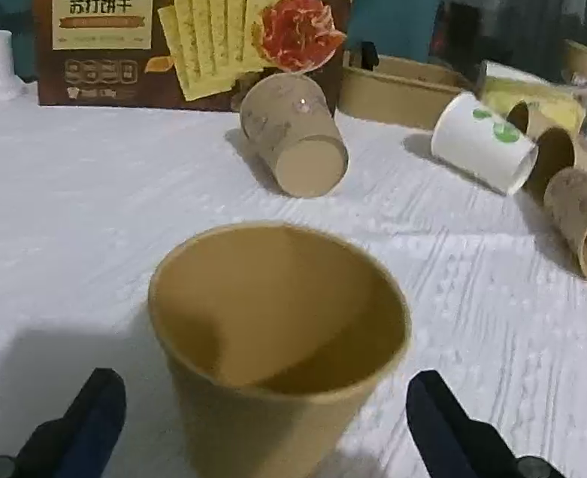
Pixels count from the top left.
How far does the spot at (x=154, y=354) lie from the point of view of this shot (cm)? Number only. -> 20.3
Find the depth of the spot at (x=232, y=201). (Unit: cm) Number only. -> 32.8
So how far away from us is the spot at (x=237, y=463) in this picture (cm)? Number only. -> 12.7
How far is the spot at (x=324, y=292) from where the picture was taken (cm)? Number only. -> 15.7
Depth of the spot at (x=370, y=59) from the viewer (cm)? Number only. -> 54.2
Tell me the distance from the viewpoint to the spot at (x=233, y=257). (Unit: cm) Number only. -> 15.2
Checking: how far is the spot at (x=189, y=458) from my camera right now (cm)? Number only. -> 16.1
